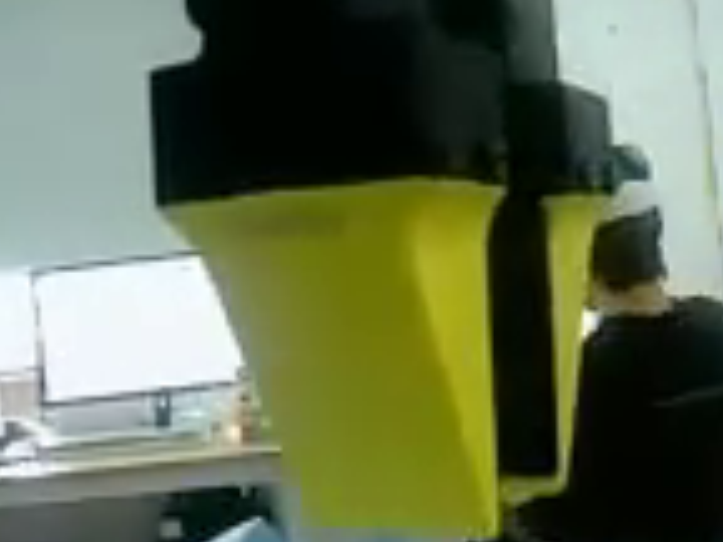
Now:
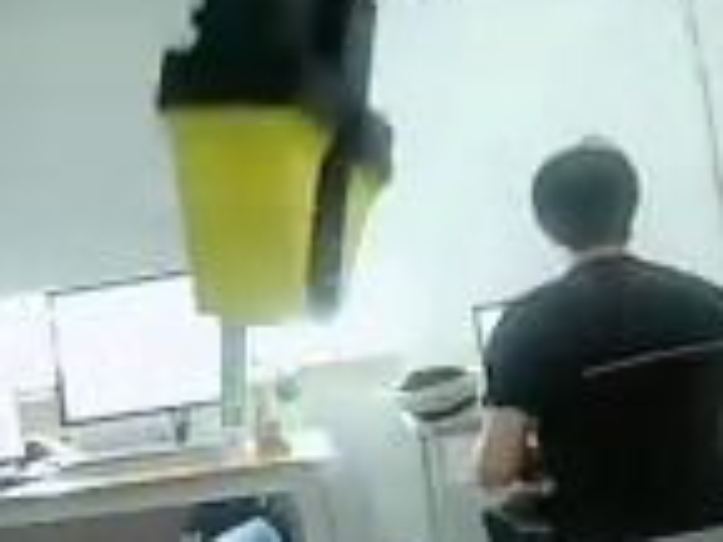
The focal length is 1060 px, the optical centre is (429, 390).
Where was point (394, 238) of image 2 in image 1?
hidden
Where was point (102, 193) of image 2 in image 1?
[90, 171]
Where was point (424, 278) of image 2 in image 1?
hidden
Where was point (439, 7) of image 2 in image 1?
out of view
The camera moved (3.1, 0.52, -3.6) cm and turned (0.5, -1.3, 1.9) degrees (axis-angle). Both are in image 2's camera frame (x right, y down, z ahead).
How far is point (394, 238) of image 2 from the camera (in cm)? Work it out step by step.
Match in image 1: hidden, so can't triangulate
Estimated depth ≈ 271.9 cm
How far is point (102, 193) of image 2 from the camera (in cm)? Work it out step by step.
Match in image 1: (90, 171)
Lens distortion: too large to triangulate
Estimated depth ≈ 263.8 cm
